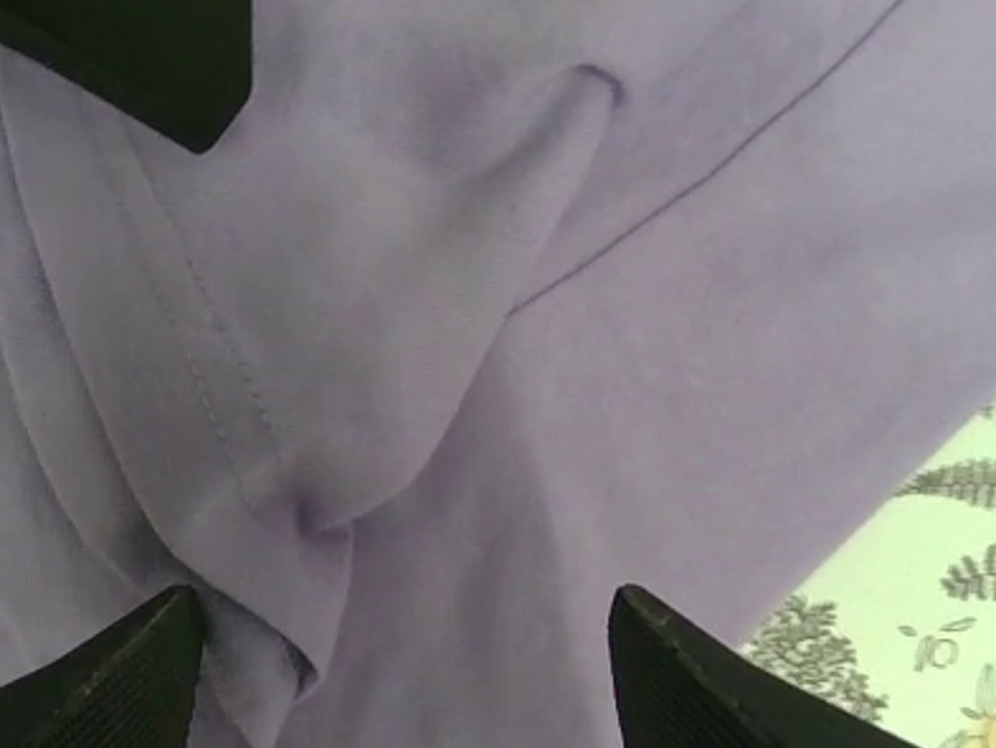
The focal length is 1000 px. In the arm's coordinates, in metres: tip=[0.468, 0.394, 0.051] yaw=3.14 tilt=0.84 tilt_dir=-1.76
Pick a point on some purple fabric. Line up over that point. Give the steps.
Purple fabric: pixel (644, 193)
Going straight down, the gripper lands at: (371, 576)
Error right in the image ≈ 0.051 m
Error up in the image ≈ 0.069 m
Image right, in the arm's axes = (cos(yaw), sin(yaw)) = (cos(3.14), sin(3.14)) = (-1.000, 0.002)
Image up, in the arm's axes = (-sin(yaw), cos(yaw)) = (-0.002, -1.000)
Move = error right · image right + error up · image up = 0.051 · (-1.000, 0.002) + 0.069 · (-0.002, -1.000) = (-0.051, -0.069) m
Goal = tip + move = (0.468, 0.394) + (-0.051, -0.069) = (0.417, 0.325) m
Distance to move = √((-0.051)² + (-0.069)²) = 0.086 m
Lined up to begin with (within 0.02 m)? 0.086 ≥ 0.02, so no
